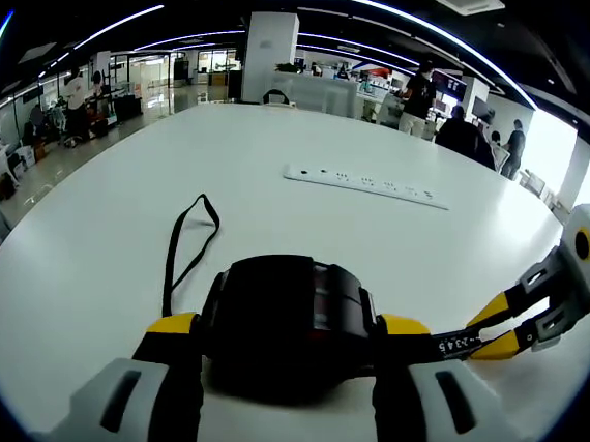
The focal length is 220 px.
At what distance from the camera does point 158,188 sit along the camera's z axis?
0.839 feet

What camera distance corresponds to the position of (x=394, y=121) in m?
2.43

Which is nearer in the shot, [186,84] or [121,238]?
[121,238]

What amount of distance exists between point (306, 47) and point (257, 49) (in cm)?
162.7

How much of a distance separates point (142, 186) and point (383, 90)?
5276mm

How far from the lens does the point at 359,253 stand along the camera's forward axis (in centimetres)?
21.2

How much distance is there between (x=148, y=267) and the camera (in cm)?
16.1

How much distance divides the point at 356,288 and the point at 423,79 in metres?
2.76

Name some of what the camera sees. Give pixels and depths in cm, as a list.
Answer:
- tape measure (286, 297): 7.5 cm

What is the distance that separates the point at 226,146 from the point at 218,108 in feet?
1.43

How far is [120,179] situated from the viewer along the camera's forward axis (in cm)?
26.3

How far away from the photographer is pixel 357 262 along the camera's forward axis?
0.661ft

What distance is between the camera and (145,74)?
3.51 m

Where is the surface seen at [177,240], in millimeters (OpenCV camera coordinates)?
(-115, 20, 191)

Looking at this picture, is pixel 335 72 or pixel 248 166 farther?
pixel 335 72

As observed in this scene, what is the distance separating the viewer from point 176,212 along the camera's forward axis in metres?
0.22

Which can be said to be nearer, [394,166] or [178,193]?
[178,193]

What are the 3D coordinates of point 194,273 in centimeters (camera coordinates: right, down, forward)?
(-8.6, 4.5, 16.7)
